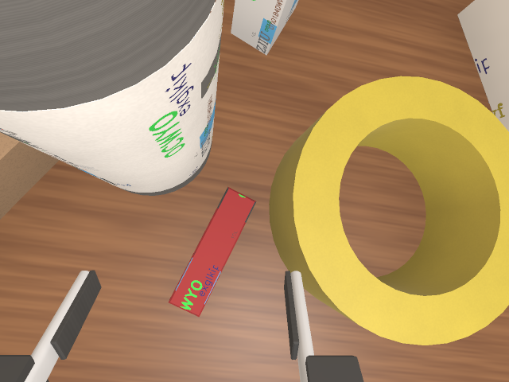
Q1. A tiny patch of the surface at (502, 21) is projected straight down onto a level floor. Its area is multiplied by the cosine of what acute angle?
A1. Approx. 90°.

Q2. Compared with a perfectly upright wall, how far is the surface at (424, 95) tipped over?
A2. Approx. 90°.

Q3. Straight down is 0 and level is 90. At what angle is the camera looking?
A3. Approx. 11°.

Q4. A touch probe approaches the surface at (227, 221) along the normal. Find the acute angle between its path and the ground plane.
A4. Approx. 90°.

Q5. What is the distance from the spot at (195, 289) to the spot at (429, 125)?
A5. Approx. 13.3 cm.

